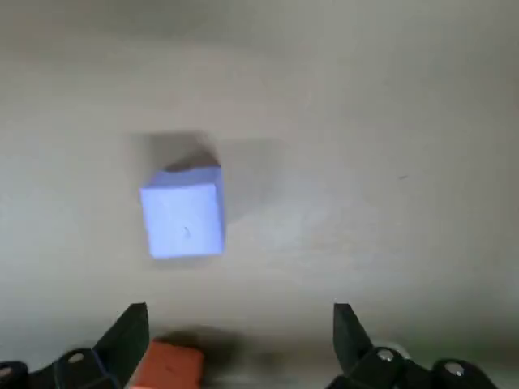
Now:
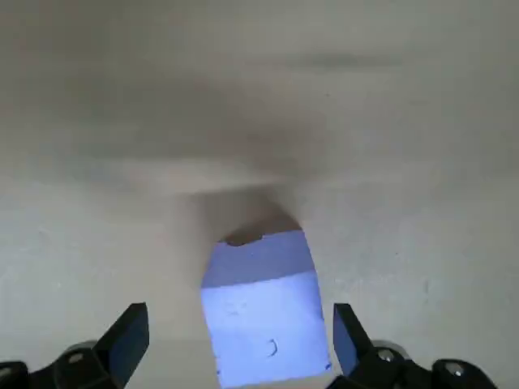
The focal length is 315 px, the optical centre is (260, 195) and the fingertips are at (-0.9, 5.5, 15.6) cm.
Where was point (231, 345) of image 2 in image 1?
[160, 225]
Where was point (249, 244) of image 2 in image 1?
[181, 172]
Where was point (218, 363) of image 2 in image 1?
[150, 235]
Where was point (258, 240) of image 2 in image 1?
[188, 171]
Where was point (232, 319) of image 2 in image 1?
[161, 208]
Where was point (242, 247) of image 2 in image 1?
[176, 174]
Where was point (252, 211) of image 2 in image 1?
[185, 150]
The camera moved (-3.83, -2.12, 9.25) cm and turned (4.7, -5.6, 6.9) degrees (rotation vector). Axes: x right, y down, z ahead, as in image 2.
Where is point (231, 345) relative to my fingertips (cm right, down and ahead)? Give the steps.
Match in image 1: (160, 225)
Lens distortion: small
Without the rotation = (160, 225) rotated by (-4.7, 5.6, -6.9) degrees = (198, 260)
Parallax in y = 260 - 345 = -85 px
Pixels from centre = 260 - 195 = 65 px
Depth = (focal length * move down - pixels from centre * move ahead) / parallax = (315 * (-2.12) - 65 * 9.25) / (-85) = (-667.8 - 601.25) / (-85) = -1269.05 / (-85) = 14.9 cm
Right of the camera = (x - centre x) * depth / focal length = (231 - 260) * 14.9 / 315 = -1.4 cm
Down from the camera = (y - centre y) * depth / focal length = (345 - 195) * 14.9 / 315 = 7.1 cm
Offset = (right, down, depth) - fingertips = (-1.4, 7.1, 14.9) - (-0.9, 5.5, 15.6) = (-0.5, 1.6, -0.7) cm
If I closed now, would that point be between the fingertips? maybe
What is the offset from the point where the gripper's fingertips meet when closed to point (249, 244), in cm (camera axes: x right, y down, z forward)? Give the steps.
Match in image 1: (181, 172)
Lens distortion: small
Without the rotation = (181, 172) rotated by (-4.7, 5.6, -6.9) degrees = (212, 206)
Parallax in y = 206 - 244 = -38 px
Pixels from centre = 206 - 195 = 11 px
Depth = (focal length * move down - pixels from centre * move ahead) / parallax = (315 * (-2.12) - 11 * 9.25) / (-38) = (-667.8 - 101.75) / (-38) = -769.55 / (-38) = 20.3 cm
Right of the camera = (x - centre x) * depth / focal length = (249 - 260) * 20.3 / 315 = -0.7 cm
Down from the camera = (y - centre y) * depth / focal length = (244 - 195) * 20.3 / 315 = 3.2 cm
Offset = (right, down, depth) - fingertips = (-0.7, 3.2, 20.3) - (-0.9, 5.5, 15.6) = (0.2, -2.3, 4.7) cm
If I closed now, would that point be between the fingertips? no
